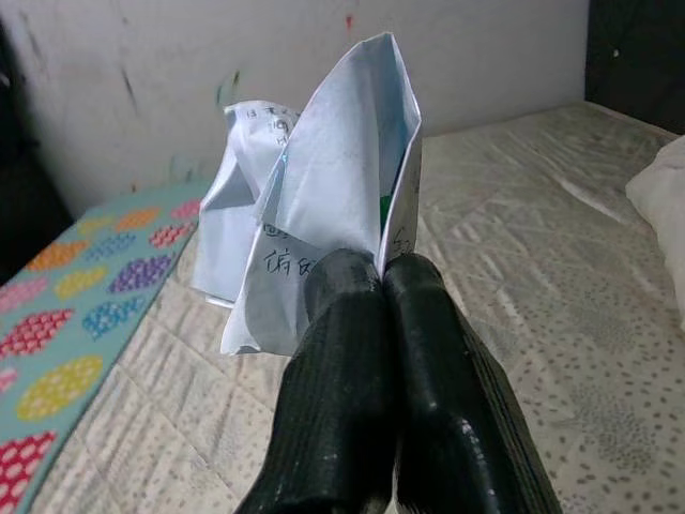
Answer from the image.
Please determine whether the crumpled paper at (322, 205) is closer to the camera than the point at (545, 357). Yes.
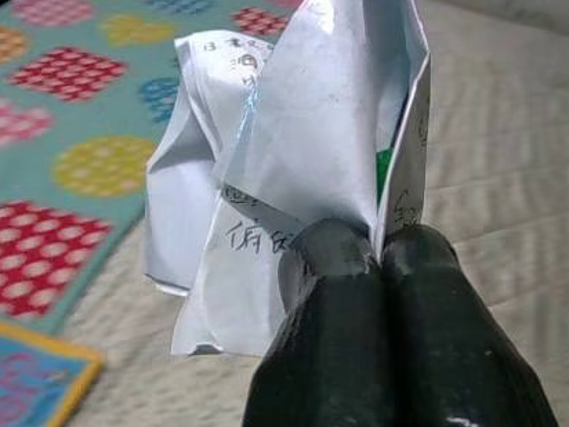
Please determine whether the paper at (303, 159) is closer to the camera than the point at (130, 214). Yes.
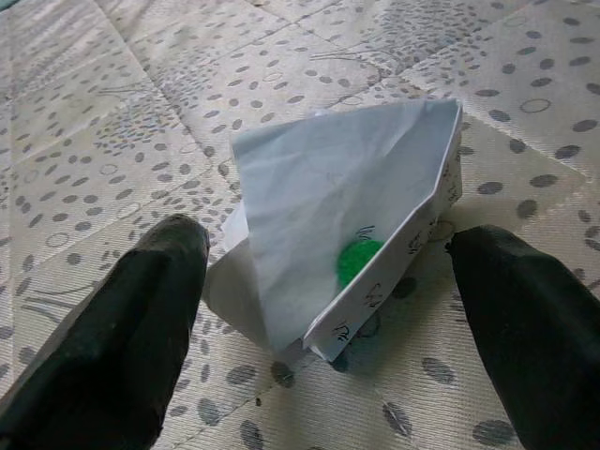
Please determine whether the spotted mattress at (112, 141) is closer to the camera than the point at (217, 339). No.
